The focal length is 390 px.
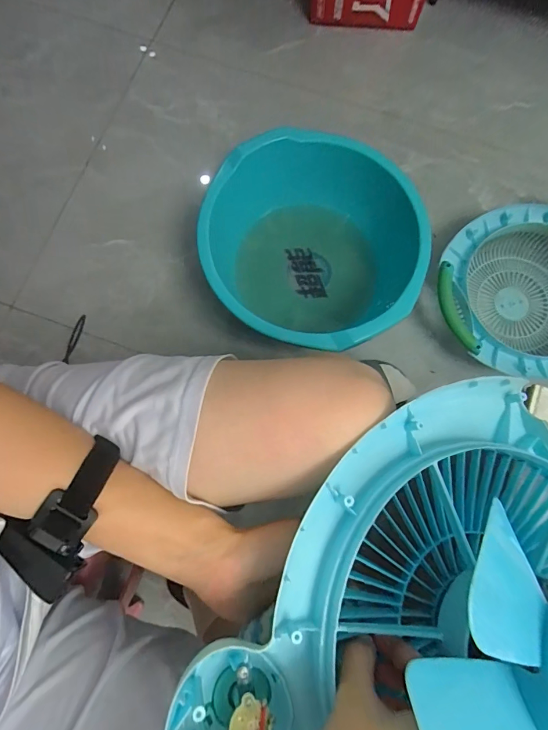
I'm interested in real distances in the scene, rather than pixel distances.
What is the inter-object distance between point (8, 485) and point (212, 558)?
14.8 centimetres

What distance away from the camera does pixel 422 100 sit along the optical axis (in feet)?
3.377

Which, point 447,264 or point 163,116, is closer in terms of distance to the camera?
point 447,264

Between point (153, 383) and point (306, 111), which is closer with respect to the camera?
point (153, 383)

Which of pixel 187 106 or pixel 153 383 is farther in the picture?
pixel 187 106

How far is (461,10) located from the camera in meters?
1.092

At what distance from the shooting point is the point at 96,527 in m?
0.275

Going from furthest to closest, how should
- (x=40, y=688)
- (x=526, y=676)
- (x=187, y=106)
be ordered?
(x=187, y=106), (x=40, y=688), (x=526, y=676)

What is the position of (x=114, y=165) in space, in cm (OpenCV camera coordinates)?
(-40.4, -50.5, 98.9)

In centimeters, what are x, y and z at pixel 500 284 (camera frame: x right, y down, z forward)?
(50.4, -17.9, 86.8)

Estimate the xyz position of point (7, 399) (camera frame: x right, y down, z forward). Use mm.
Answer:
(-186, 24, 272)

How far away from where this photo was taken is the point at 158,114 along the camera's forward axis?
0.942 metres

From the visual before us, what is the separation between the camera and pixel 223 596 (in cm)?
28.8

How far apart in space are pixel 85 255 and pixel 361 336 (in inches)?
25.68

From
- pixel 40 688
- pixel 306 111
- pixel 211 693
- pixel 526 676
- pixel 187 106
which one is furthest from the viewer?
pixel 306 111

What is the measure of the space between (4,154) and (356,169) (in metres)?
0.882

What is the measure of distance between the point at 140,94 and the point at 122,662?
1124mm

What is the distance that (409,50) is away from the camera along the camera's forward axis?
109.7 cm

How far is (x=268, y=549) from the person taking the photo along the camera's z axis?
0.950 feet

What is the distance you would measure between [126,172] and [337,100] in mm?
621

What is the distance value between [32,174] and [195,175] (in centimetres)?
41.9

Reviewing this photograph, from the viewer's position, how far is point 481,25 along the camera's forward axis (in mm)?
1074

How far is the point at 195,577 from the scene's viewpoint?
0.941 ft
